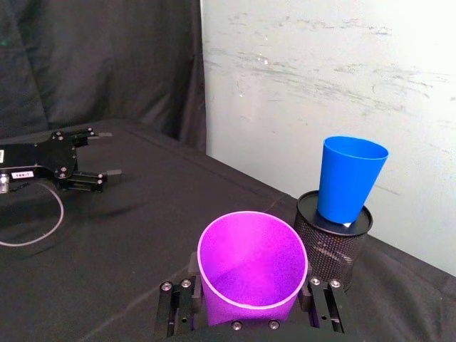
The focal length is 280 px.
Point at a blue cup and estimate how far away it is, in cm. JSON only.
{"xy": [353, 160], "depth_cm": 26.2}
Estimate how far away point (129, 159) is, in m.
0.613
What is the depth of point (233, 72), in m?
0.891
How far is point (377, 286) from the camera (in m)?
0.352
